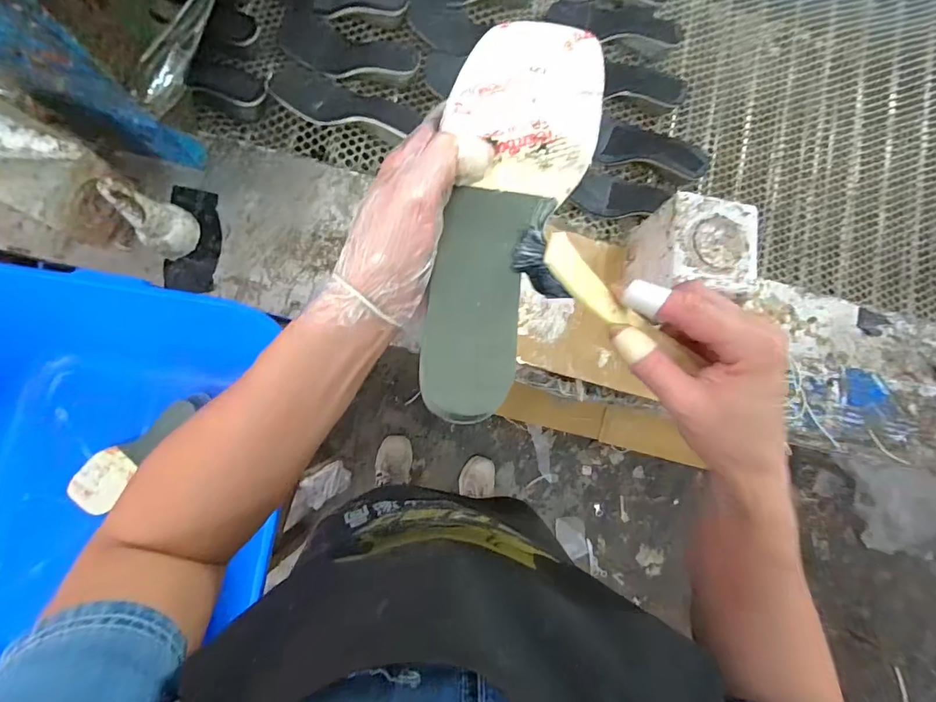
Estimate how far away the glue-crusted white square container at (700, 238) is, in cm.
55.7
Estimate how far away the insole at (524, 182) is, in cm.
23.2
